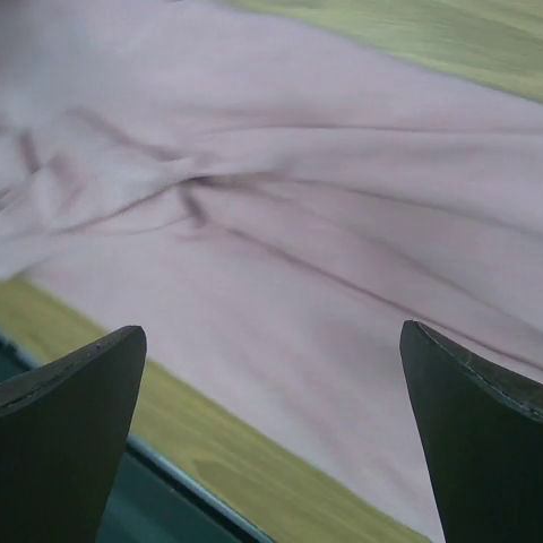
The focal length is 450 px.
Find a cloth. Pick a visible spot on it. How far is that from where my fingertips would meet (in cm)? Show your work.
Where the fingertips would meet: pixel (271, 332), depth ~ 14.9 cm
Cloth: pixel (264, 191), depth ~ 25.5 cm
Ahead = object depth - fingertip depth = 25.5 - 14.9 = 10.6 cm
Right of the fingertips ~ -0.8 cm
Down from the fingertips ~ -6.6 cm
Total distance = sqrt(ahead**2 + right**2 + down**2) = sqrt(10.6**2 + (-0.8)**2 + (-6.6)**2) = 12.5 cm
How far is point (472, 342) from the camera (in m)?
0.223
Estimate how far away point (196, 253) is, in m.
0.283
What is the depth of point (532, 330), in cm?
21.1
